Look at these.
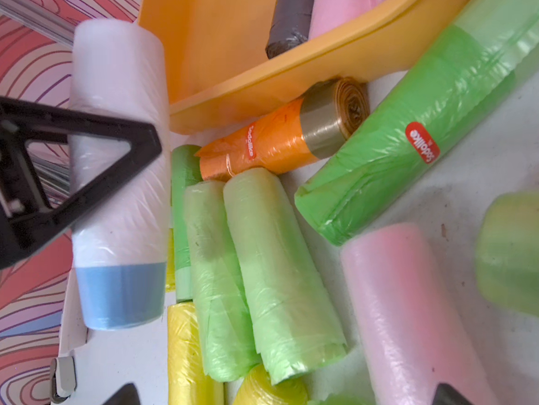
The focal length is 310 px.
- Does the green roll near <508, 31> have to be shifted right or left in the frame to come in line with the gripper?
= left
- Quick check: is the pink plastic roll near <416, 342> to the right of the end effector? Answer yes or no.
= Yes.
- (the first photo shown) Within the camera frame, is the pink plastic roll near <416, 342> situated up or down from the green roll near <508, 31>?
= down
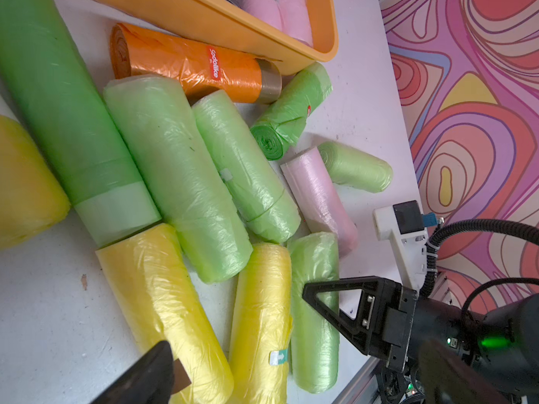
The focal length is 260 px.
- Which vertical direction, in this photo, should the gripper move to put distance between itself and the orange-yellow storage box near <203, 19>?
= down
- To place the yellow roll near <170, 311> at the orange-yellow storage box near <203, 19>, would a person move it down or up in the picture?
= up
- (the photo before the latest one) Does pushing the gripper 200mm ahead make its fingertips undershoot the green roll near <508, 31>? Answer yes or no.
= No.
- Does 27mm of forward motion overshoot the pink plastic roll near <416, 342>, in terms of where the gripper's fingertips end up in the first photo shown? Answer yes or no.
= No.
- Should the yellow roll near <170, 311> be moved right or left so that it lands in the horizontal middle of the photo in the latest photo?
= right
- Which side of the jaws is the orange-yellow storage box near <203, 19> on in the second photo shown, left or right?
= left
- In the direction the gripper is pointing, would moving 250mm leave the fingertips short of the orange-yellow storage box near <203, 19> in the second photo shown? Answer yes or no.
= No.
